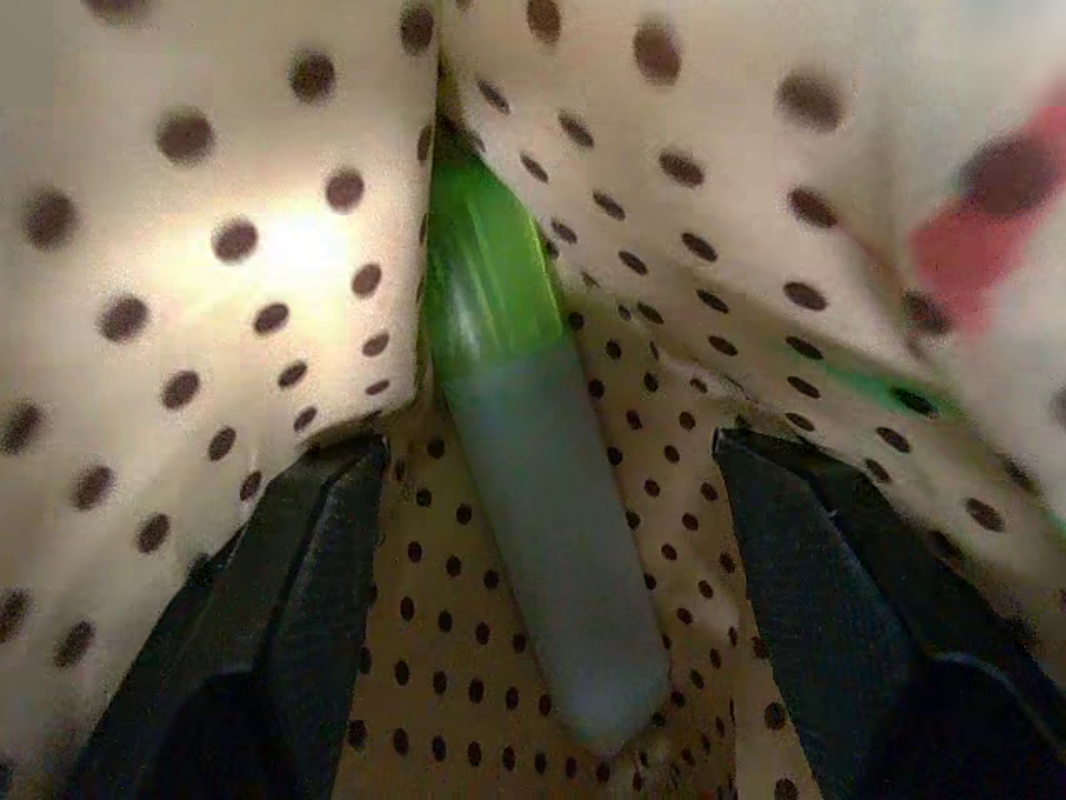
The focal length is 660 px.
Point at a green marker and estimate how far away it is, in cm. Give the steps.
Pixel: (508, 452)
Edges: (468, 465), (596, 422)
Size in pixels = sqrt((596 - 468)^2 + (465 - 422)^2) = 135 px
Physical size: about 2.3 cm
Depth = focal length * physical size / size in pixels = 660 * 2.3 / 135 = 11.2 cm
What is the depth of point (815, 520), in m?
0.075
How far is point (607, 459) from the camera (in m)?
0.125
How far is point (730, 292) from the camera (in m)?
0.071
